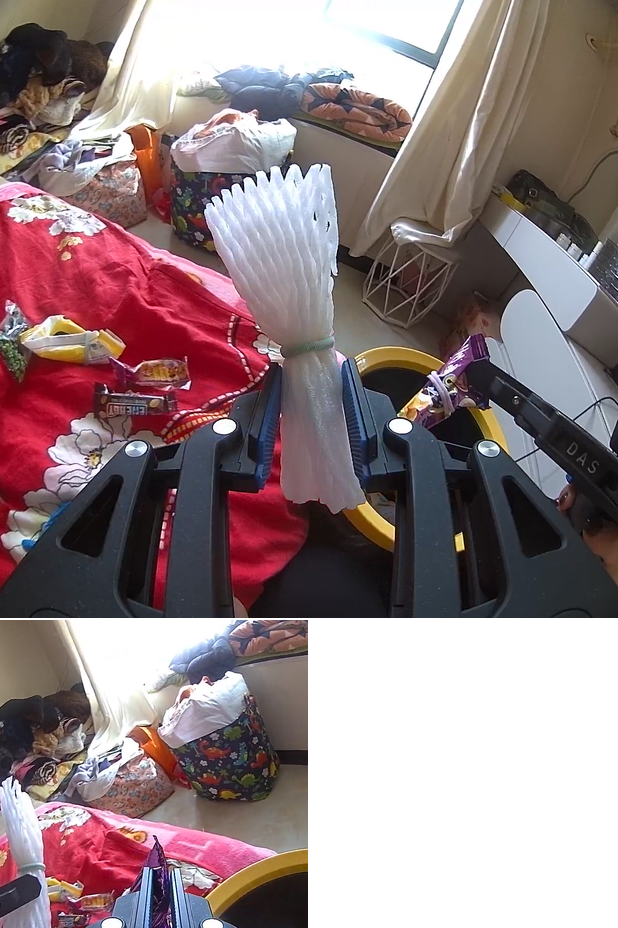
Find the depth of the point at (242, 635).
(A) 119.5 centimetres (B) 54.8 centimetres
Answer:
A
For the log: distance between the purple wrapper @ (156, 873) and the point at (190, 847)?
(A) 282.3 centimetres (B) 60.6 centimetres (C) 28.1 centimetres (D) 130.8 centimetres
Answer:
C
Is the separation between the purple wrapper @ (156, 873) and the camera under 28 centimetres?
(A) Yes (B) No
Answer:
A
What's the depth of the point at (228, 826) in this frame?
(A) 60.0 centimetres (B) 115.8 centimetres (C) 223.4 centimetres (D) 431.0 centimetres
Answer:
B
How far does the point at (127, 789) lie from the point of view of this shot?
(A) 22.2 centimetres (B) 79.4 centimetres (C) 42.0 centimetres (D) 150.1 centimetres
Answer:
D
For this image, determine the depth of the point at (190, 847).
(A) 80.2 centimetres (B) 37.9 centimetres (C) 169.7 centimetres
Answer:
B
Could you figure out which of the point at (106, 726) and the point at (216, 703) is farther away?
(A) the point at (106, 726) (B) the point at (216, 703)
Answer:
A
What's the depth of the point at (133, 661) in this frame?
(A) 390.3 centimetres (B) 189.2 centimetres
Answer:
B
